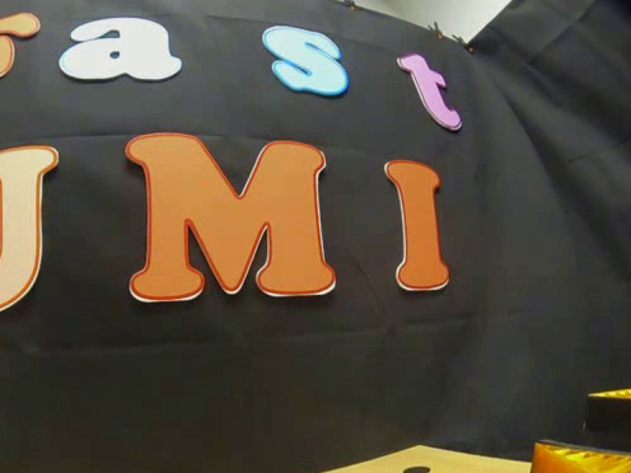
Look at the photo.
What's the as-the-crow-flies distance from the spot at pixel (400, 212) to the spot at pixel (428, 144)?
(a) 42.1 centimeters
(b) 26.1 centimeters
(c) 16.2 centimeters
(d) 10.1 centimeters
b
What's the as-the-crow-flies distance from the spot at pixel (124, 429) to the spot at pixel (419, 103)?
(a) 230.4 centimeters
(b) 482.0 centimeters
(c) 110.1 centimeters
c
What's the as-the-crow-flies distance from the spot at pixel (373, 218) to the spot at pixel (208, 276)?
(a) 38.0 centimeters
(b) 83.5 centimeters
a
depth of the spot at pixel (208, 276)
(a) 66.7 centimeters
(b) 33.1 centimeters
a
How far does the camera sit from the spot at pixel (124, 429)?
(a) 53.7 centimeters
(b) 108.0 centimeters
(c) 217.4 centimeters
a
